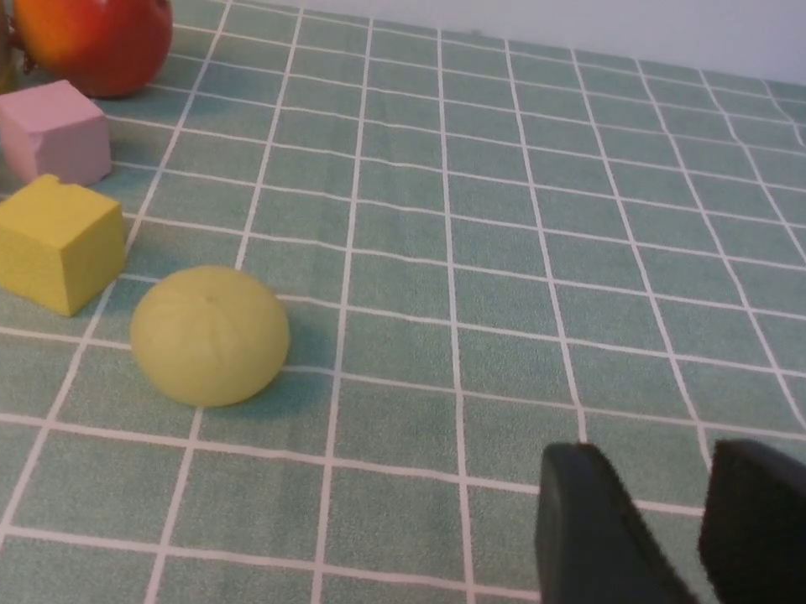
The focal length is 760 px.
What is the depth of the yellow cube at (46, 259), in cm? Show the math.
True size ≈ 4.8 cm
Edge pixels: (29, 299), (79, 186)
Apparent size = √((79 - 29)² + (299 - 186)²) = 124 px
Depth = focal length · true size / apparent size = 760 · 4.8 / 124 = 29.4 cm
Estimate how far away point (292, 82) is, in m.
0.461
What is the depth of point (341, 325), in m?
0.316
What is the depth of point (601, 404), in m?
0.303
